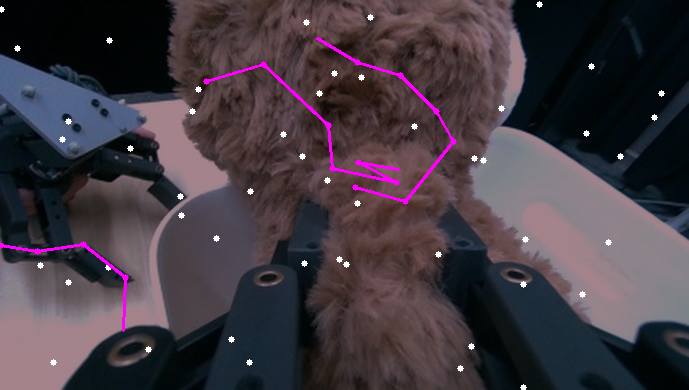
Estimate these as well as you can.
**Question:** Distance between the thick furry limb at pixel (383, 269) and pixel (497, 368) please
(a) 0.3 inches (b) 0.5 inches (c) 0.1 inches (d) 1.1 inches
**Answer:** (d)

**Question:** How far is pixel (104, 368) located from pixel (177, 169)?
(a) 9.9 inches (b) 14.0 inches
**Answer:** (b)

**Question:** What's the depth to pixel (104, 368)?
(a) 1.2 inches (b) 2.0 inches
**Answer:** (b)

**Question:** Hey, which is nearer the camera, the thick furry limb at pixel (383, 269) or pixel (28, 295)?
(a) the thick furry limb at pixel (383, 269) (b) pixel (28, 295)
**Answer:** (a)

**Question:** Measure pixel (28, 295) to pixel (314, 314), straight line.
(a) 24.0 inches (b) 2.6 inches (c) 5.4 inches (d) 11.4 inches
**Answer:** (d)

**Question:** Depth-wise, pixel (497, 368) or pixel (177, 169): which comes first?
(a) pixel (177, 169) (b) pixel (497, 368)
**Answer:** (b)

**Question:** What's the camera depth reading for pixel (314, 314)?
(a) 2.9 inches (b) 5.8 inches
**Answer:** (a)

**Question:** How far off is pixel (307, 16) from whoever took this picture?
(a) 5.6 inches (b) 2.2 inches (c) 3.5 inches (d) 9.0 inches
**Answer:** (c)

